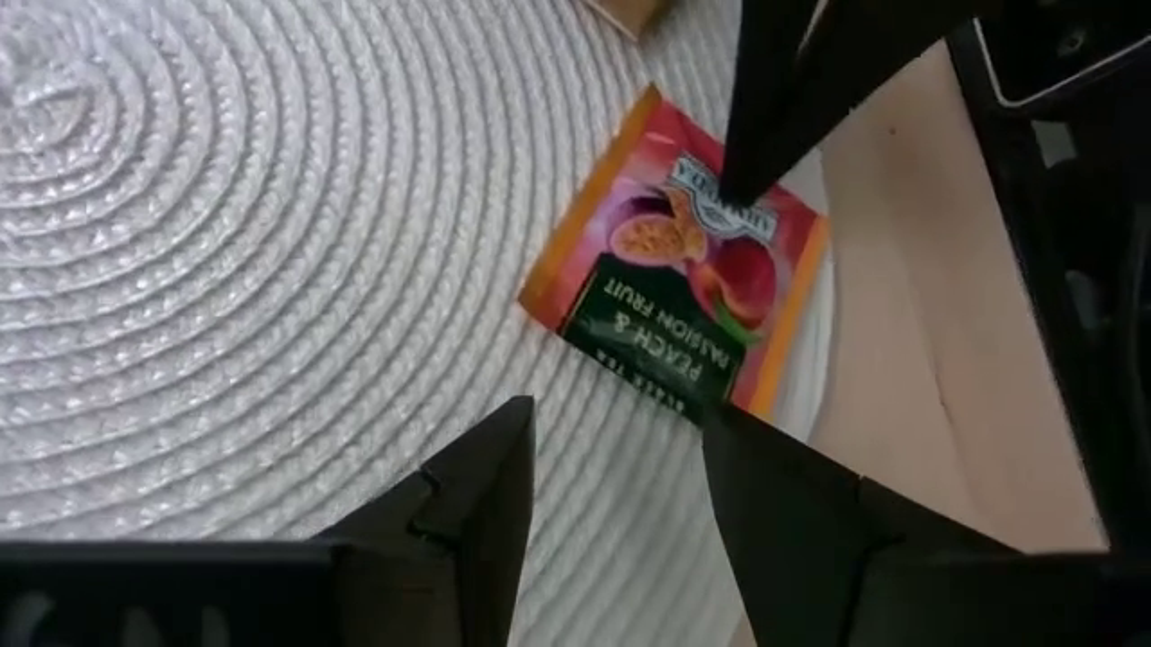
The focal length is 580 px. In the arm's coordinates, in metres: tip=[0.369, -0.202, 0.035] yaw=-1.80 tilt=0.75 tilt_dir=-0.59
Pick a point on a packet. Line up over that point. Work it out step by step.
Packet: pixel (673, 275)
Spot straight below the gripper: (584, 450)
Offset right in the picture ≈ 0.021 m
Offset up in the picture ≈ 0.044 m
Picture right, in the arm's axes = (cos(yaw), sin(yaw)) = (cos(-1.80), sin(-1.80)) = (-0.227, -0.974)
Picture up, in the arm's axes = (-sin(yaw), cos(yaw)) = (0.974, -0.227)
Move = offset right × picture right + offset up × picture up = 0.021 × (-0.227, -0.974) + 0.044 × (0.974, -0.227) = (0.038, -0.030) m
Target = tip + move = (0.369, -0.202) + (0.038, -0.030) = (0.407, -0.232) m
Length of the move = √(0.038² + (-0.030)²) = 0.048 m
Already lined up (within 0.02 m)? 0.048 ≥ 0.02, so no
